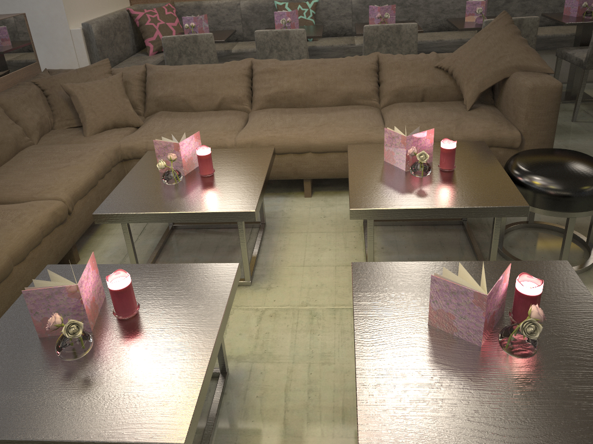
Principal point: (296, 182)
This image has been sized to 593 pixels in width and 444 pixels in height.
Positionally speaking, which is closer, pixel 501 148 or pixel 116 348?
pixel 116 348

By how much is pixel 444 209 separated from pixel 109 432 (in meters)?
1.32

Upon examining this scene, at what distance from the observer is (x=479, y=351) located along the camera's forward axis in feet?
4.10

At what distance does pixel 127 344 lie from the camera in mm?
1351

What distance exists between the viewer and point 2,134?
2.62m

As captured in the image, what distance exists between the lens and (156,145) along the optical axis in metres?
2.30

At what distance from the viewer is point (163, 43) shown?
3714 mm

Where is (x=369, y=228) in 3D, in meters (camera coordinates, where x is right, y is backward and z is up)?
(0.29, -2.05, -0.19)

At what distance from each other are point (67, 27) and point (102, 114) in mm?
1441

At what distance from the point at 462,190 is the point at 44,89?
2.48 meters

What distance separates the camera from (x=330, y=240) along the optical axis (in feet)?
8.24

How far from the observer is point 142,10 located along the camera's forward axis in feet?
15.3

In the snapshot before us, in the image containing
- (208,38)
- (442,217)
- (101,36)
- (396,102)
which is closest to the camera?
(442,217)

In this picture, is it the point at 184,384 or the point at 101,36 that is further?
the point at 101,36

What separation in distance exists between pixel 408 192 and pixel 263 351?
82 centimetres

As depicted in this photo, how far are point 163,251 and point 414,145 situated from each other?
1301mm

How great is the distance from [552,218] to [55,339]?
89.6 inches

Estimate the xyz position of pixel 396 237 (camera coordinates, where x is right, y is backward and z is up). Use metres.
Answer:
(0.49, -2.50, -0.27)

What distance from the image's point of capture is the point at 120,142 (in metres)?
2.86

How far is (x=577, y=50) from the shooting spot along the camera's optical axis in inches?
150

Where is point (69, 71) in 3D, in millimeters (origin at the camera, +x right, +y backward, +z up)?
(-1386, -3131, 676)

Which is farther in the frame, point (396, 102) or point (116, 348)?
point (396, 102)

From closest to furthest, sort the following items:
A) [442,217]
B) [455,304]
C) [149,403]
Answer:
[149,403] → [455,304] → [442,217]
